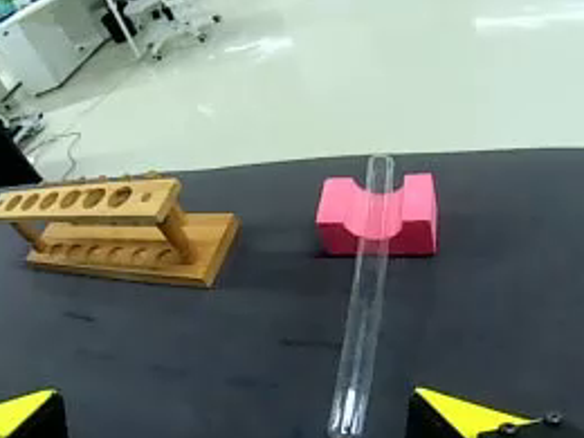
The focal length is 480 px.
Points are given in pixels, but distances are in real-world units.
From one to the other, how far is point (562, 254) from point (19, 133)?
3430 millimetres

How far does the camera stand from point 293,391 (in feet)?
0.916

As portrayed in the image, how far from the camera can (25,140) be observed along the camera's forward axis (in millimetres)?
2959

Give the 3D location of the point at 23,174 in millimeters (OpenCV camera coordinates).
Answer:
(-1283, -225, 2020)

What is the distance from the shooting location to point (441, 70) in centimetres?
192.9

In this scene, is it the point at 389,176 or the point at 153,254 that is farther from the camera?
the point at 153,254

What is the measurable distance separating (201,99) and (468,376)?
2338 millimetres

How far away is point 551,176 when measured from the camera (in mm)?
331

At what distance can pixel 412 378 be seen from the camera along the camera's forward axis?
26.2 cm

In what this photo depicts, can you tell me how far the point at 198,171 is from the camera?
47.6 centimetres

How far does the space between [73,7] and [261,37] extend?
1.988m

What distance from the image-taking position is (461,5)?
7.542 ft

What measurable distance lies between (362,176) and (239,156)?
1583 millimetres

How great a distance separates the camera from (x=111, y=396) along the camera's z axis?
0.313 meters

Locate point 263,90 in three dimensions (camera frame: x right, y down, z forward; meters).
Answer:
(-0.131, -0.625, 2.259)

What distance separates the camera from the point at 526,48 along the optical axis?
6.121 ft

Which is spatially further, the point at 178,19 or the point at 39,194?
the point at 178,19

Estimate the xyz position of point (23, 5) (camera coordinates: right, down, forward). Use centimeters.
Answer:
(-225.3, -186.7, 330.5)

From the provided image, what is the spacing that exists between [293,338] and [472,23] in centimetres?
231.1

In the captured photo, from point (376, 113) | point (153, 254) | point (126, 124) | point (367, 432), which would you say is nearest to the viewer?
point (367, 432)

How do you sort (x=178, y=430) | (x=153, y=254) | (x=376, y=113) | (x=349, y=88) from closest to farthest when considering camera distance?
(x=178, y=430)
(x=153, y=254)
(x=376, y=113)
(x=349, y=88)

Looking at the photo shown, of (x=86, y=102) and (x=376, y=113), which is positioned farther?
(x=86, y=102)
